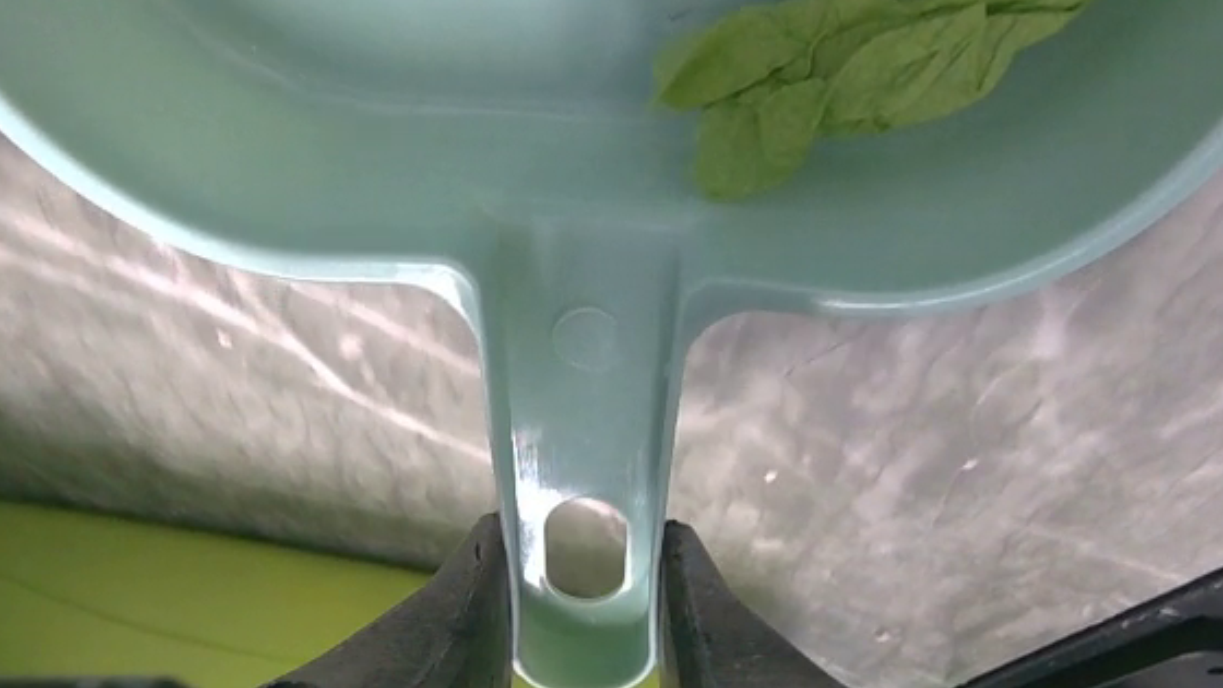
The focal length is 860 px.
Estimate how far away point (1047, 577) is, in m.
0.229
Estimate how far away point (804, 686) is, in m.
0.079
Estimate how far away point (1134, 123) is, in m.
0.094
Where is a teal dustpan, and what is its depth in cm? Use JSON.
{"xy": [365, 92], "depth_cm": 12.2}
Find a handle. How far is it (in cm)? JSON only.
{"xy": [575, 319], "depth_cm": 10.9}
